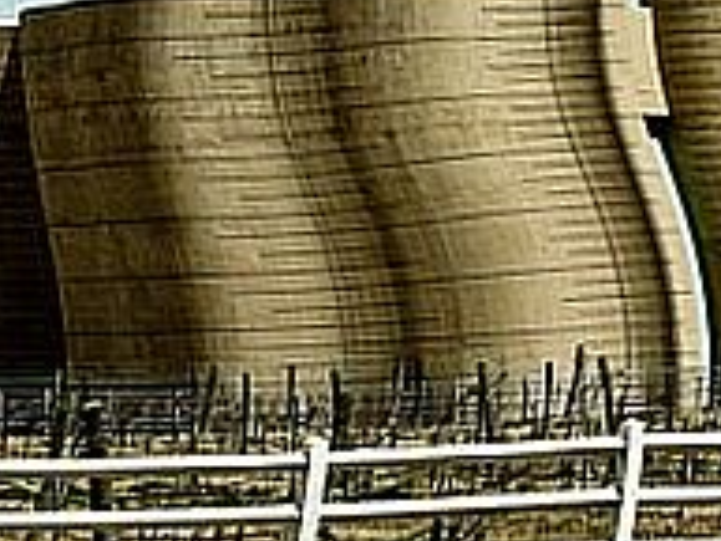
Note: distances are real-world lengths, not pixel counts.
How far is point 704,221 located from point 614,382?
5.50 m

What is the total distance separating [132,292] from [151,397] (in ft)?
10.2

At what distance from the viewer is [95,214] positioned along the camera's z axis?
64414 millimetres

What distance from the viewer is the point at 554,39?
61496mm

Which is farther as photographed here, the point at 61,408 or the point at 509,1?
the point at 509,1

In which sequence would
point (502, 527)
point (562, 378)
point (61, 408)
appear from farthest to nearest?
point (562, 378) → point (61, 408) → point (502, 527)

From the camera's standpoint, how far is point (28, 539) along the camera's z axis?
26000mm

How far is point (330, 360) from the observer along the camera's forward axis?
6175 cm

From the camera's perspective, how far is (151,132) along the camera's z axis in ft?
206

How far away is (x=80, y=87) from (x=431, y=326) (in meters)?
8.50

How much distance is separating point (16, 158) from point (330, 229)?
1339 cm

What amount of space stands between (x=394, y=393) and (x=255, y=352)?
15.5 ft

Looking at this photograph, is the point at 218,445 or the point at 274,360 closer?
the point at 218,445

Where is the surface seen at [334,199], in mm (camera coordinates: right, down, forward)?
(-479, -1301, 62088)

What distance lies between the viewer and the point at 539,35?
6128 cm

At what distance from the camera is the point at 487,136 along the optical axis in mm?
60856

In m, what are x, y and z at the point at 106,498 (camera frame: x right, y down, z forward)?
(-2.57, 2.30, 34.40)

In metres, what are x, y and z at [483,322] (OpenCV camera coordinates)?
(2.21, 0.94, 60.75)

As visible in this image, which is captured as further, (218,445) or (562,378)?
(562,378)

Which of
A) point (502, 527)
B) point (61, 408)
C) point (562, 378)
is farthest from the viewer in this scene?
point (562, 378)

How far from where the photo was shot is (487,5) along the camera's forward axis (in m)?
60.8

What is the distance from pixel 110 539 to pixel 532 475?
12.7 metres

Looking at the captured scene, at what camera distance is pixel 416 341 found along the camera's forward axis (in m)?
61.4
